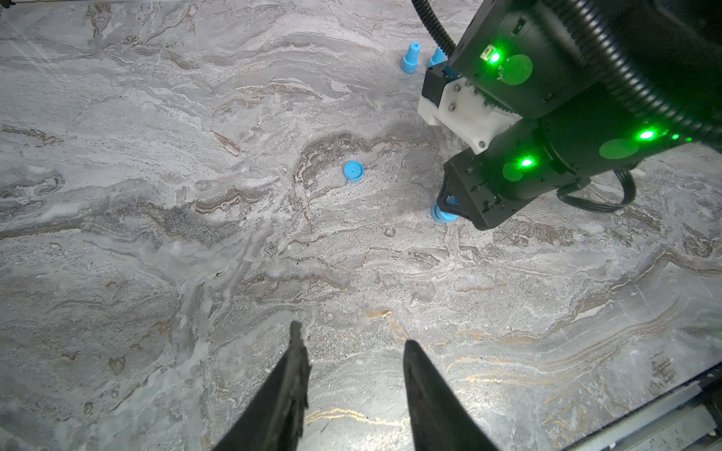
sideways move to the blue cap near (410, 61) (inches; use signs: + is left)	-3.6
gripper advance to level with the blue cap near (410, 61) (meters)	0.417
